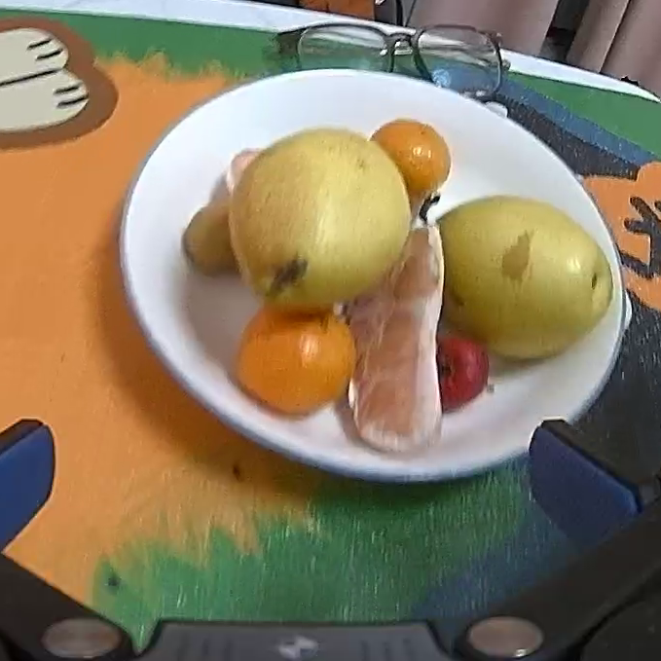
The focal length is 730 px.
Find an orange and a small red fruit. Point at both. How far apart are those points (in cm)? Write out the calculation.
Orange: pixel (293, 358), depth ≈ 24.4 cm
Small red fruit: pixel (460, 358), depth ≈ 26.2 cm
Gap across the image ≈ 6.2 cm
Depth gap = 26.2 - 24.4 = 1.8 cm
Straight-line distance = sqrt(gap across the image^2 + depth gap^2) = sqrt(6.2^2 + 1.8^2) = 6.5 cm
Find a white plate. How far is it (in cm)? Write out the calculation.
Position in the image: (191, 313)
Edge pixels: (136, 180), (610, 370)
Size in pixels = sqrt((610 - 136)^2 + (370 - 180)^2) = 511 px
Actual size ≈ 20.1 cm
Depth = focal length * actual size / size in pixels = 730 * 20.1 / 511 = 28.7 cm
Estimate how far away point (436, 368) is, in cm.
26.3
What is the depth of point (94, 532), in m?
0.236
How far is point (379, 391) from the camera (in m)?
0.247
